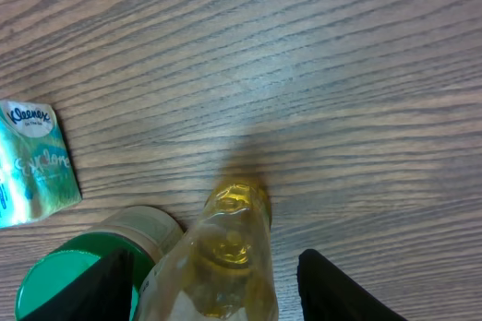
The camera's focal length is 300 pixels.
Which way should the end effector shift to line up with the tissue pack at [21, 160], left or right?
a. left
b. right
a.

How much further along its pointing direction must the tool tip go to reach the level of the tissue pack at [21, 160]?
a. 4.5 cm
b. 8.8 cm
b.

